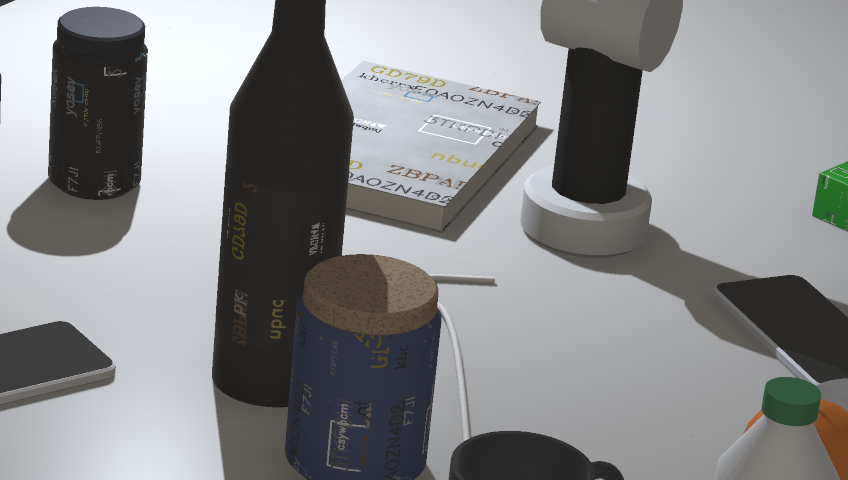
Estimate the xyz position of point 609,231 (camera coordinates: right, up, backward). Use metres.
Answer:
(0.131, 0.006, -1.980)

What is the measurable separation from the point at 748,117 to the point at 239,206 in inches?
26.07

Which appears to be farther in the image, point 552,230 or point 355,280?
point 552,230

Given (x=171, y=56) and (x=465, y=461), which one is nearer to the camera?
(x=465, y=461)

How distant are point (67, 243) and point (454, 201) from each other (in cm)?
28.4

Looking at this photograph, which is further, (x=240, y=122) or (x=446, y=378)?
(x=446, y=378)

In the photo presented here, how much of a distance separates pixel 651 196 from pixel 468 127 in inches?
5.88

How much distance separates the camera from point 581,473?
5.118 feet

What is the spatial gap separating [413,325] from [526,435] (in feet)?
0.338

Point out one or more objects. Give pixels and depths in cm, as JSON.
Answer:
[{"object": "phone", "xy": [791, 324], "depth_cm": 190.8}, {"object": "book", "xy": [427, 143], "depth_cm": 209.1}]

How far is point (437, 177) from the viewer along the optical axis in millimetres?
2038

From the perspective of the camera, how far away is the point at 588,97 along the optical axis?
1.957 meters

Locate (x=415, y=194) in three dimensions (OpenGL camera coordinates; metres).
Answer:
(-0.006, 0.033, -2.008)

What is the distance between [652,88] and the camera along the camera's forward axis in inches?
89.96

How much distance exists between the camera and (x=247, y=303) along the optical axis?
172.9 centimetres

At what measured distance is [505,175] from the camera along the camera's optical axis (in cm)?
210.4

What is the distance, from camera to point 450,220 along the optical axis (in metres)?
2.022

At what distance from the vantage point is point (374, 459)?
1.655 meters
